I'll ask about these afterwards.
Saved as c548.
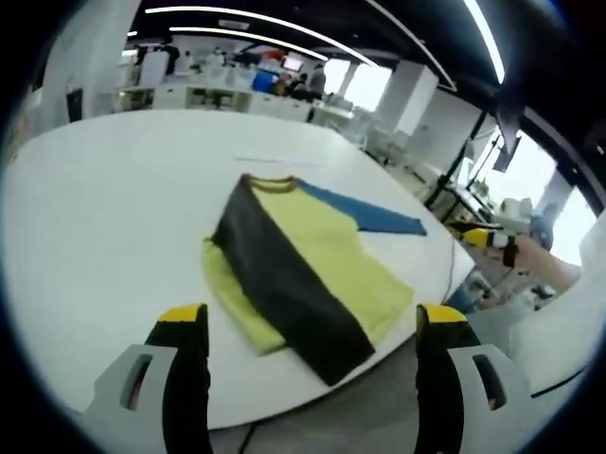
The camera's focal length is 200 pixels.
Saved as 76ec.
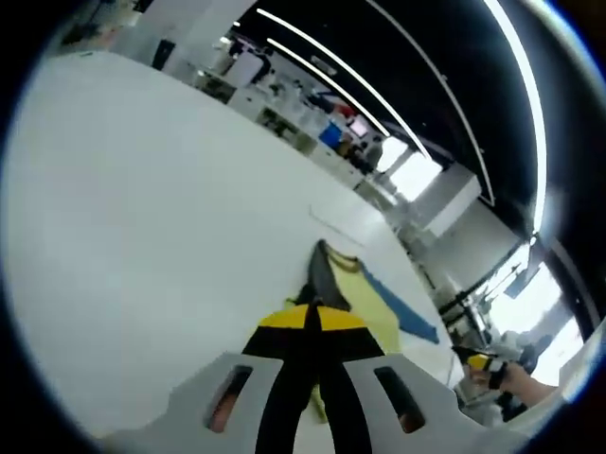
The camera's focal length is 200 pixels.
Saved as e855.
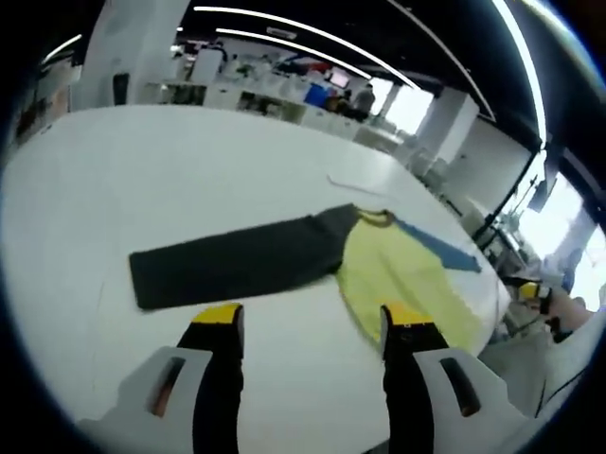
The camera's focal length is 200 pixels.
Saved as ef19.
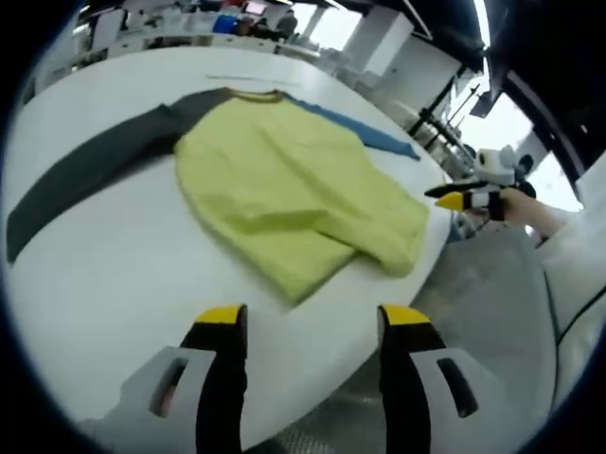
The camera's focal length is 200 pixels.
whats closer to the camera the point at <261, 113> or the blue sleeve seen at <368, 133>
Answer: the point at <261, 113>
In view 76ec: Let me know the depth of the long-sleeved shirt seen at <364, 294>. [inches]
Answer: 17.5 in
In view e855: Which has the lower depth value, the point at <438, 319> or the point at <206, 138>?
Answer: the point at <438, 319>
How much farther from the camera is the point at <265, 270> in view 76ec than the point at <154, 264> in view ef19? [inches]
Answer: 7.8 in
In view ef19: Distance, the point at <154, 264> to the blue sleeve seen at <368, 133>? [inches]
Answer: 19.8 in
